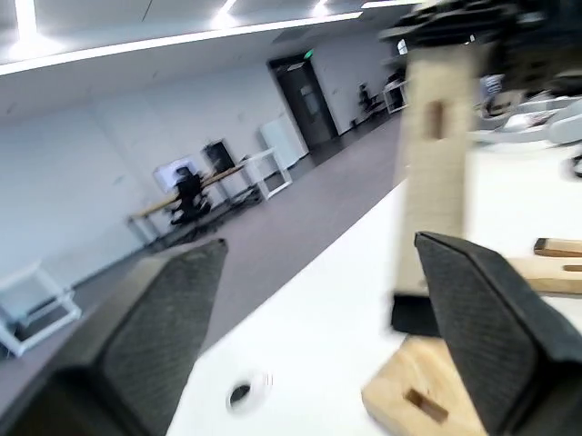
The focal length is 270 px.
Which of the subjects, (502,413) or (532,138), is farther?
(532,138)

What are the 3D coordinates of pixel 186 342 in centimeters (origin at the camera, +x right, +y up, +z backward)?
(-3.0, -2.9, -7.2)

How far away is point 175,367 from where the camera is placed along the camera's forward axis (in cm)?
6.7

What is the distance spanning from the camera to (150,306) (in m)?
0.059

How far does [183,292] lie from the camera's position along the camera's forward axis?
0.071 meters

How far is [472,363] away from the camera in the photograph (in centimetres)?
6.7

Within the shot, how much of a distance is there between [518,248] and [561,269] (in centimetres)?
8.3

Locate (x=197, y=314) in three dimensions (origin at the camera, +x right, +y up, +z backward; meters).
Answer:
(-0.029, -0.023, -0.078)

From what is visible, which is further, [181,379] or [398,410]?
[398,410]

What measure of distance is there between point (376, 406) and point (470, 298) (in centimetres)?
21.6

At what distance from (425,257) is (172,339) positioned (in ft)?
0.258

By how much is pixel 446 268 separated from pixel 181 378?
0.251ft

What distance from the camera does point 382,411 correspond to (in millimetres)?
231

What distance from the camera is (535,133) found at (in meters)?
0.615

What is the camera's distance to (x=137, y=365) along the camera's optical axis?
0.182 feet

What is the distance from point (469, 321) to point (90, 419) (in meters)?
0.081

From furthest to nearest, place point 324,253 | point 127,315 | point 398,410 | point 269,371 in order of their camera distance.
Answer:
point 324,253, point 269,371, point 398,410, point 127,315

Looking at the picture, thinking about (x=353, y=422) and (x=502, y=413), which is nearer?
(x=502, y=413)

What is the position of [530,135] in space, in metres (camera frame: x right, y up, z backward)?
(0.522, 0.221, -0.626)

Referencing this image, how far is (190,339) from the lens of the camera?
74 millimetres

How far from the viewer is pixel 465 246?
7.3 centimetres

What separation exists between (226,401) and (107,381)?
13.69 inches

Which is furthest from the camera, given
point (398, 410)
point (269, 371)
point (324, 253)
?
point (324, 253)
